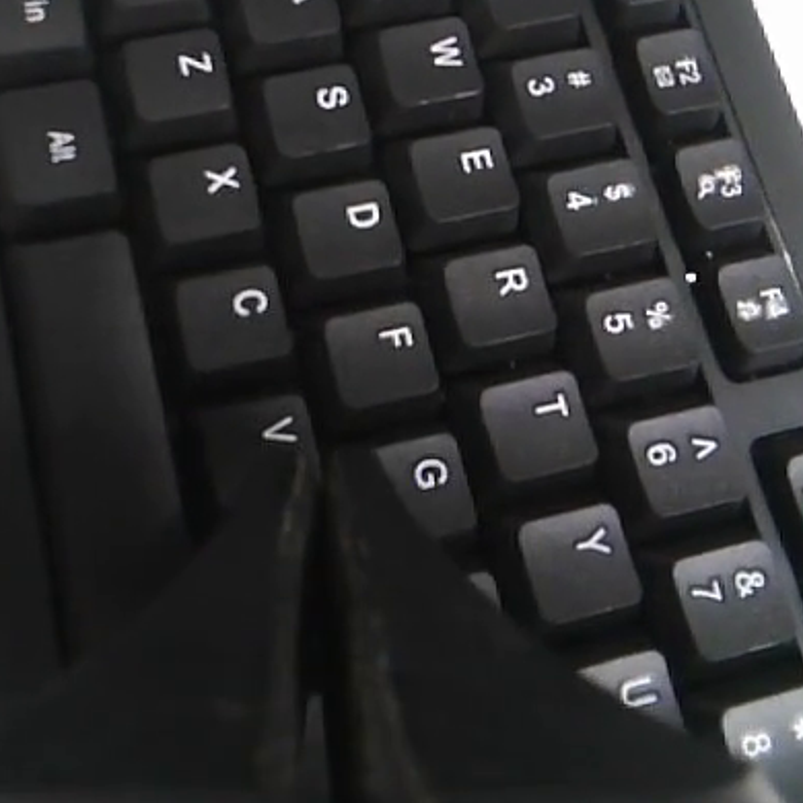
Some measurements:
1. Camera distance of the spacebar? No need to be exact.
13 cm
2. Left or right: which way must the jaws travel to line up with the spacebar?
Left
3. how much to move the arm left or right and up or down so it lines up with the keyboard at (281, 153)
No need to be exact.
0 cm to the left and 4 cm up
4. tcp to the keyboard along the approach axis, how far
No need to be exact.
4 cm
